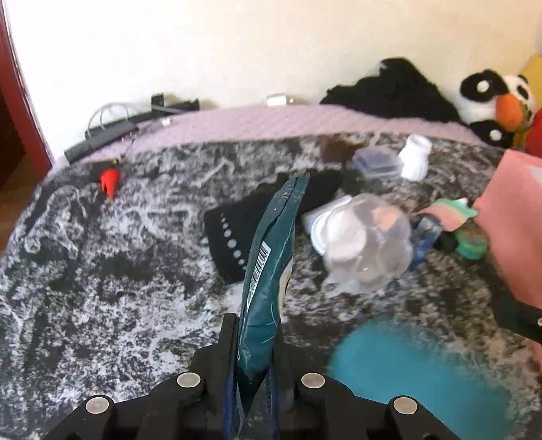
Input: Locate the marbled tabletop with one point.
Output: <94, 272>
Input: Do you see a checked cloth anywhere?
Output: no
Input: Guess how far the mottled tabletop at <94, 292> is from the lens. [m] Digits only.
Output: 0.263
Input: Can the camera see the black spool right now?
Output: no
